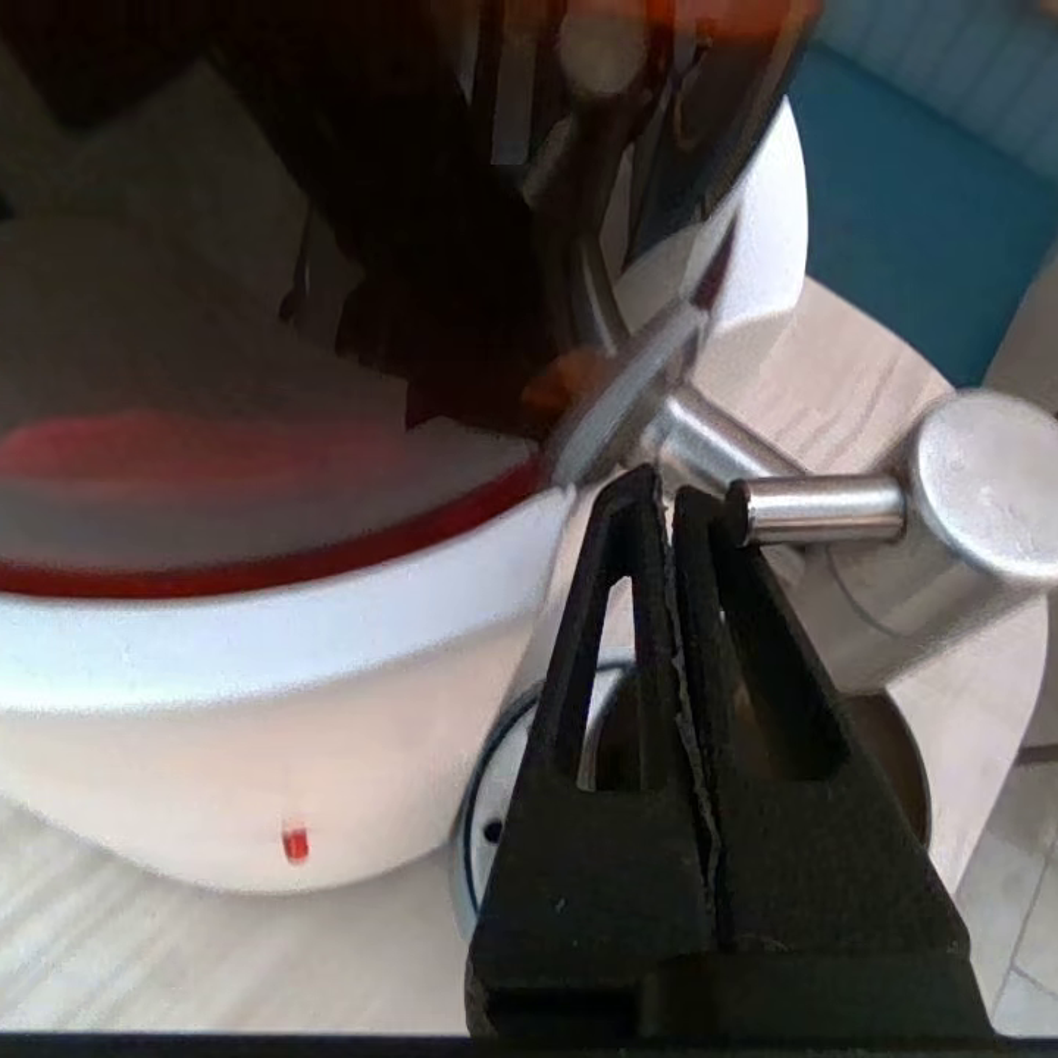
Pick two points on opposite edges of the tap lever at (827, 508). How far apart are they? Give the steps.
Physical size ≈ 2.1 cm
Edges: (725, 514), (907, 505)
Size in the image = √((907 − 725)² + (514 − 505)²) = 182 px
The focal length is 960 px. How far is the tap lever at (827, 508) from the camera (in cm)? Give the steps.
Depth = focal length × physical size / size in the image = 960 × 2.1 / 182 = 11.1 cm
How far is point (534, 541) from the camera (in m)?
0.133
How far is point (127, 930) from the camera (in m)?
0.315
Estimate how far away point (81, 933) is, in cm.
31.2
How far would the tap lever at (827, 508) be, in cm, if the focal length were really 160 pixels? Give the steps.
Depth = focal length × physical size / size in the image = 160 × 2.1 / 182 = 1.8 cm
